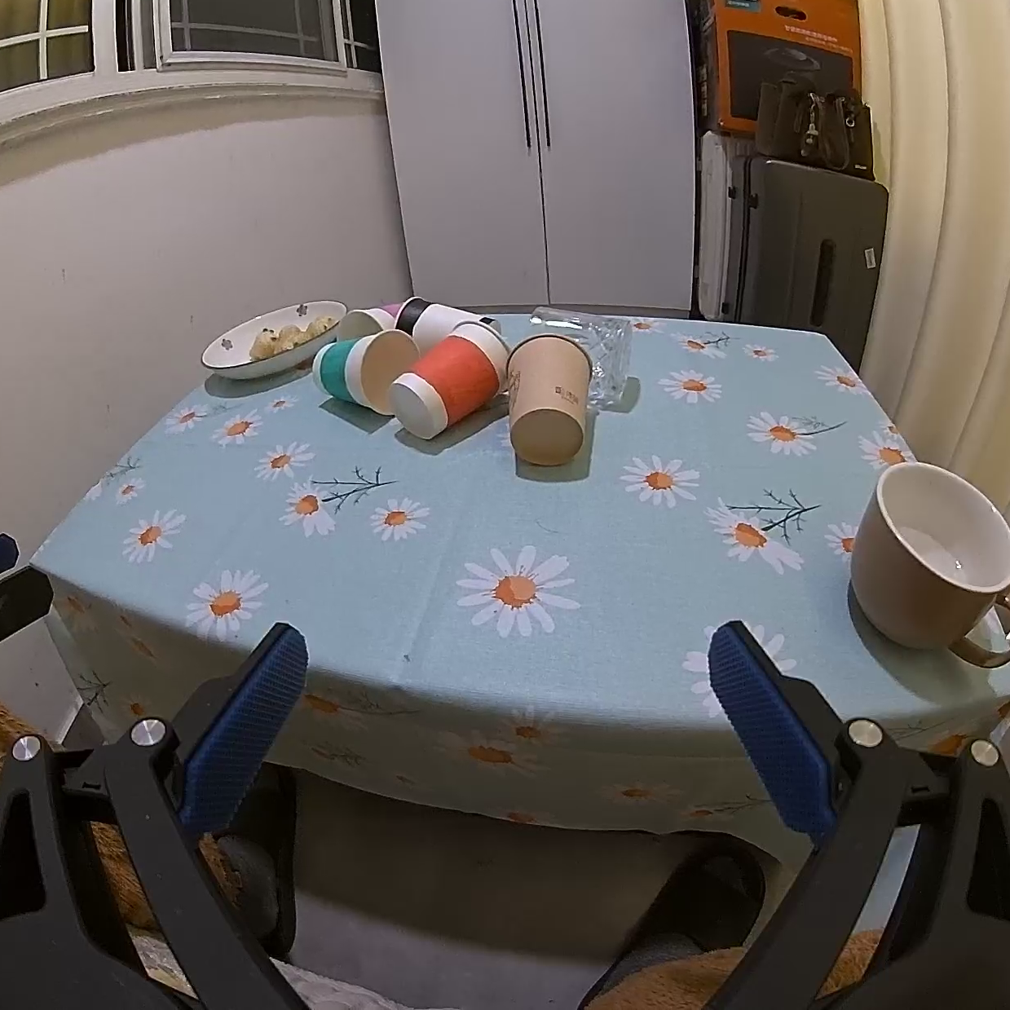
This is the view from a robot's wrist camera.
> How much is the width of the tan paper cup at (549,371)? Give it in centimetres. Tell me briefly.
5.4cm or so.
